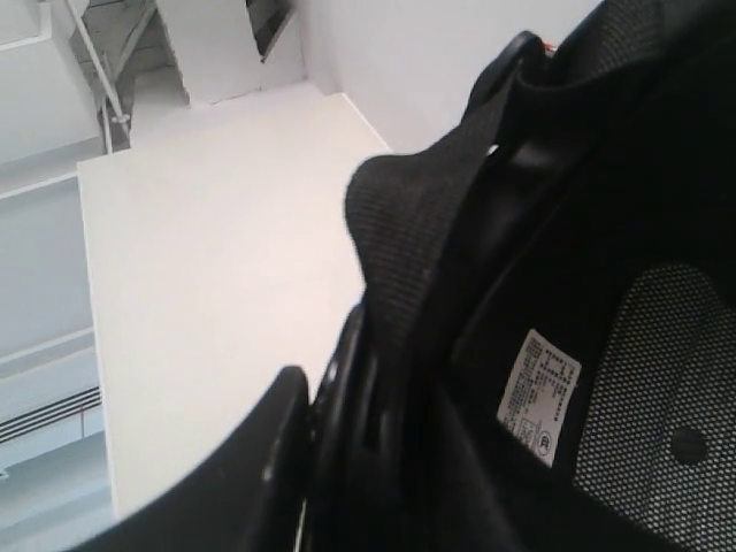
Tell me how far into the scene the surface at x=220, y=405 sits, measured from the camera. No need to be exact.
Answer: about 1.11 m
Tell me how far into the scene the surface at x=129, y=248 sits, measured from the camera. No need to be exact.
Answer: about 1.45 m
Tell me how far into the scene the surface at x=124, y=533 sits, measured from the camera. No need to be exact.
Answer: about 0.06 m
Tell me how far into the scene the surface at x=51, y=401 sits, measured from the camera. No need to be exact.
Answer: about 2.85 m
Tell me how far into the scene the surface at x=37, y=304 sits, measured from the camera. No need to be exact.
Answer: about 2.48 m
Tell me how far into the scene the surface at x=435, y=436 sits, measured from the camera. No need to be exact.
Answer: about 0.10 m
